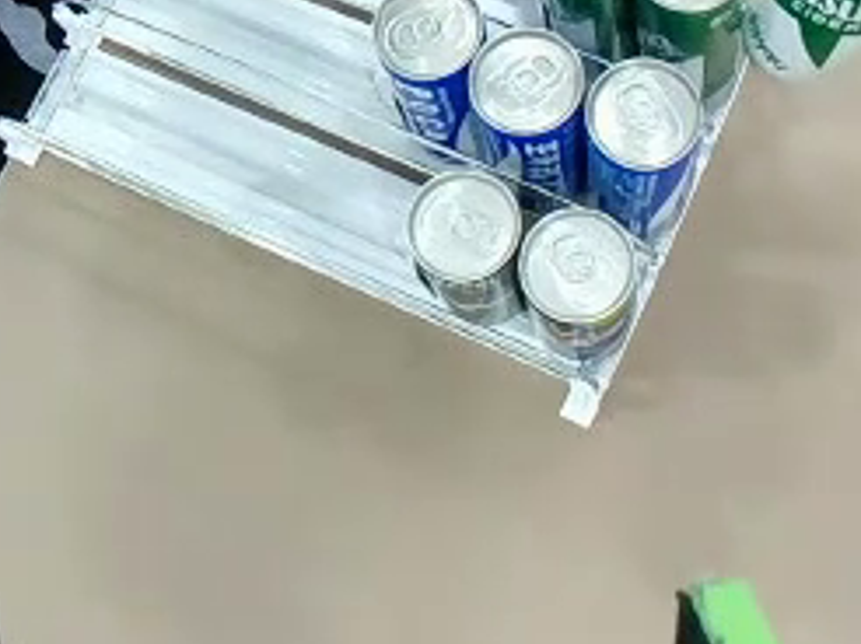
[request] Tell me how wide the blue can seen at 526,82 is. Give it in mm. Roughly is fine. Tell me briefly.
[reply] Close to 45 millimetres.
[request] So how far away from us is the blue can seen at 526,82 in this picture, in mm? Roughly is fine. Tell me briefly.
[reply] Estimated at 553 millimetres.
